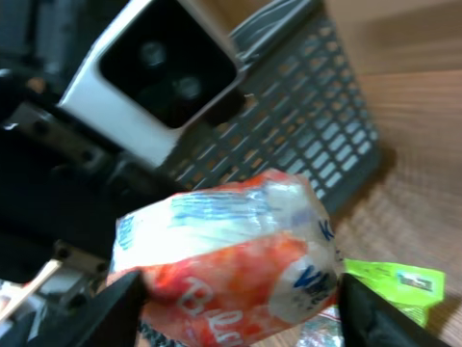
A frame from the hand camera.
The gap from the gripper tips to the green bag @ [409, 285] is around 29 centimeters.
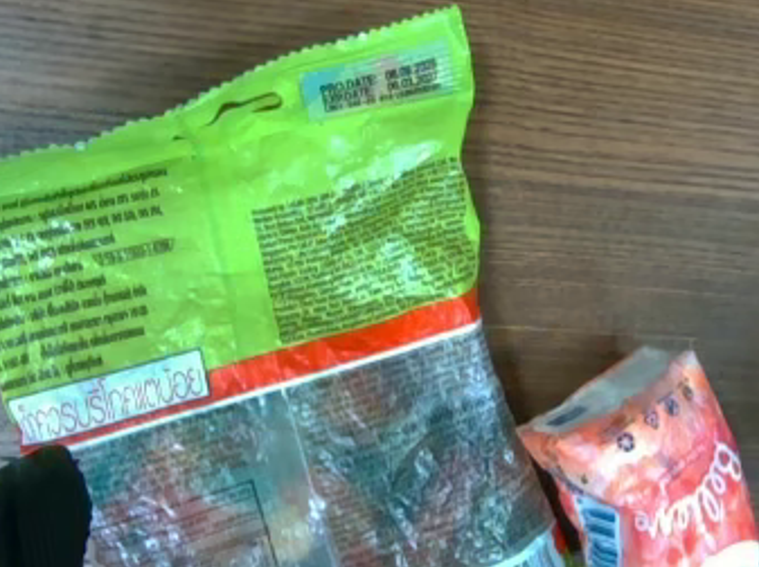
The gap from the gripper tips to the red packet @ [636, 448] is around 10 centimeters.
